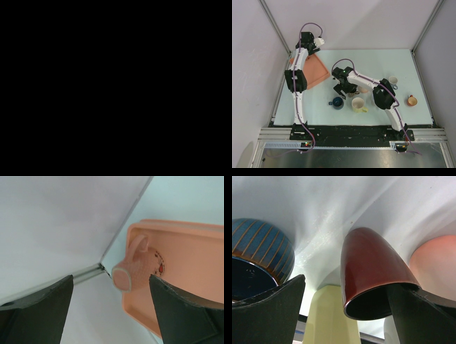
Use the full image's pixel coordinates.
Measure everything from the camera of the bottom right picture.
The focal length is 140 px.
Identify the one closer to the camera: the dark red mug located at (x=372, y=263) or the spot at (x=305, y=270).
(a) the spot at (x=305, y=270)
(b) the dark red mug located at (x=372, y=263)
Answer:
b
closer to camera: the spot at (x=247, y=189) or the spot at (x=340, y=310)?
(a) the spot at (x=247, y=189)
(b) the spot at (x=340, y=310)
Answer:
a
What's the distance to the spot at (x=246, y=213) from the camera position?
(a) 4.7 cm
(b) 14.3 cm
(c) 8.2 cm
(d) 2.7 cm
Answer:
b
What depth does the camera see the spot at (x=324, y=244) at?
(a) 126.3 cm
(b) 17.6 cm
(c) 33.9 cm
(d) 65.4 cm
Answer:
b
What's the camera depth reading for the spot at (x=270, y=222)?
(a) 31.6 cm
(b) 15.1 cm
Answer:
b
